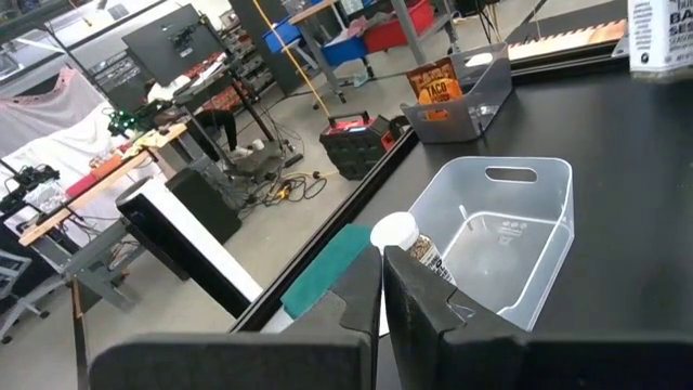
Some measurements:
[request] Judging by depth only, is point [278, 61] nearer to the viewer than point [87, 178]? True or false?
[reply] false
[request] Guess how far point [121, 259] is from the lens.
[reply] I'd say 2.99 meters.
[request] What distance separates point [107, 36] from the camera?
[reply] That's 3.74 meters.
